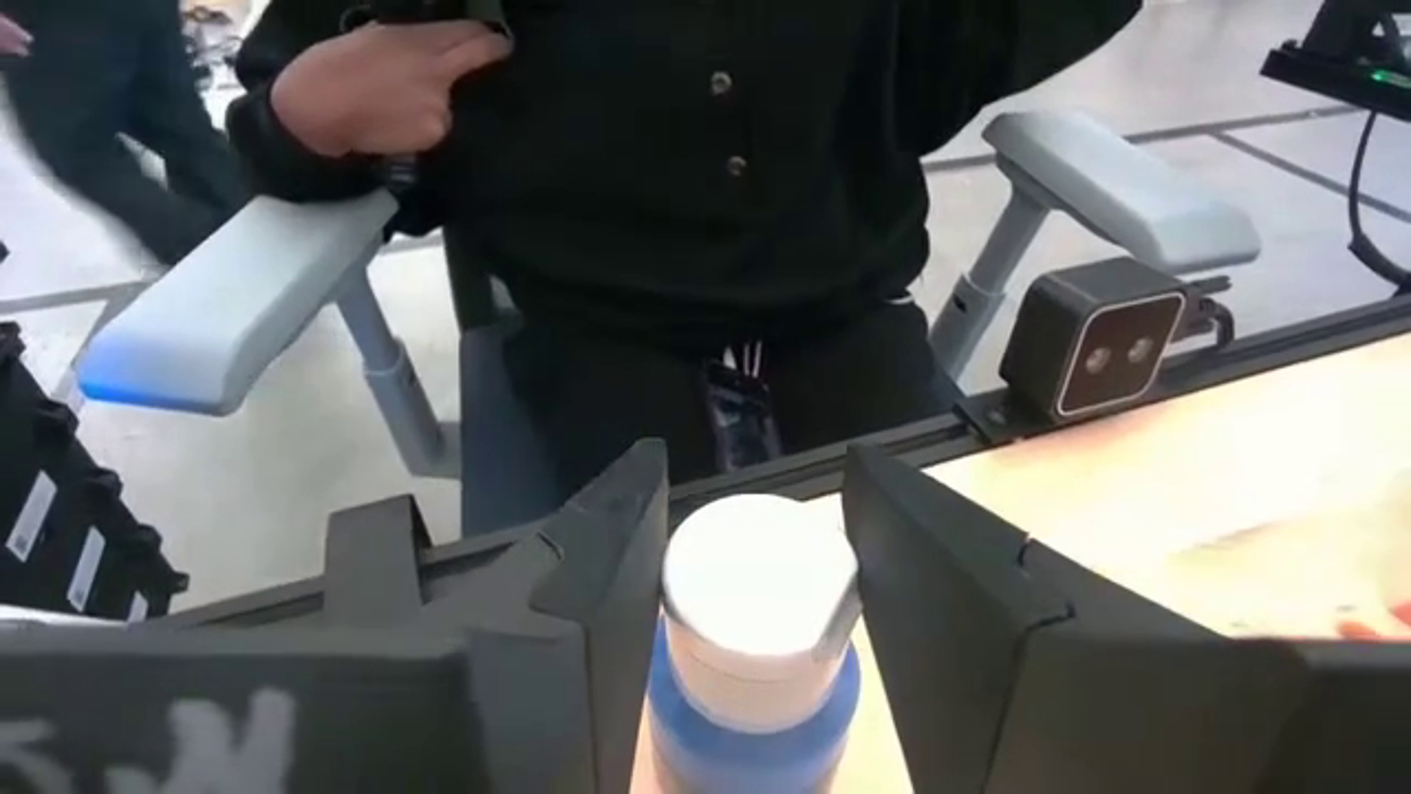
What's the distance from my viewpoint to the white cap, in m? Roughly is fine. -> 0.10 m
